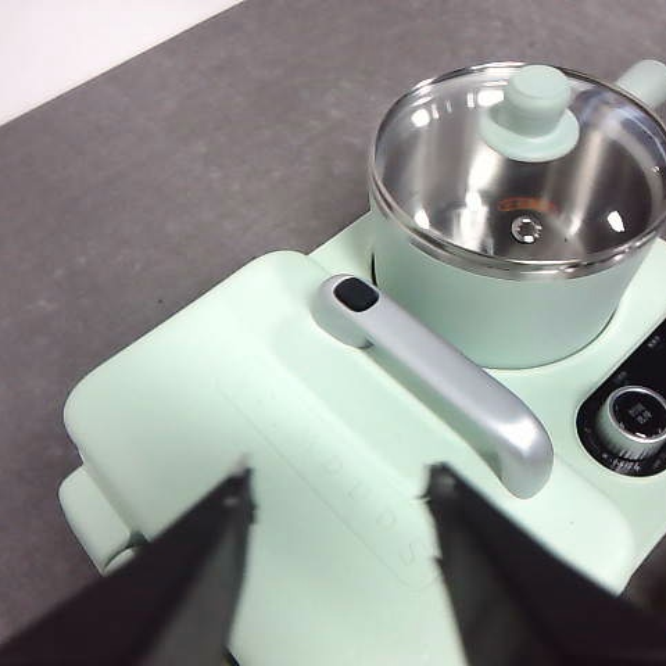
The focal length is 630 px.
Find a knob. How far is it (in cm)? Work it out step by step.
Location: (634, 419)
Opposite edges: (615, 454), (653, 391)
Apparent size = √((653 - 615)² + (454 - 391)²) = 74 px
Physical size ≈ 3.8 cm
Depth = focal length × physical size / apparent size = 630 × 3.8 / 74 = 32.4 cm
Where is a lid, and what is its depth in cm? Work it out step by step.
Location: (518, 172)
Opposite edges: (504, 277), (544, 65)
Apparent size = √((544 - 504)² + (277 - 65)²) = 216 px
Physical size ≈ 10.5 cm
Depth = focal length × physical size / apparent size = 630 × 10.5 / 216 = 30.6 cm
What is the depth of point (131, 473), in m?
0.305
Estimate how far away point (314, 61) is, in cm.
64.1
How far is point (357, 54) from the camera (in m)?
0.645
